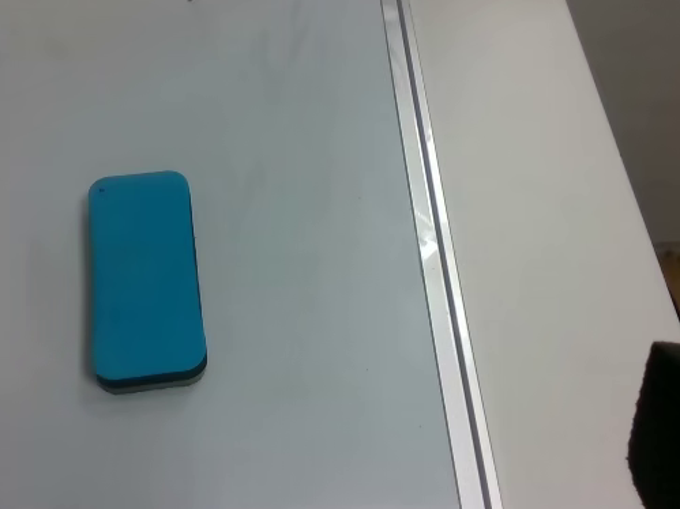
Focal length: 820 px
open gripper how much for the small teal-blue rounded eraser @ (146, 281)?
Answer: 1.9 in.
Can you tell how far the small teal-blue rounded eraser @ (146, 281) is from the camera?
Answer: 14.9 in.
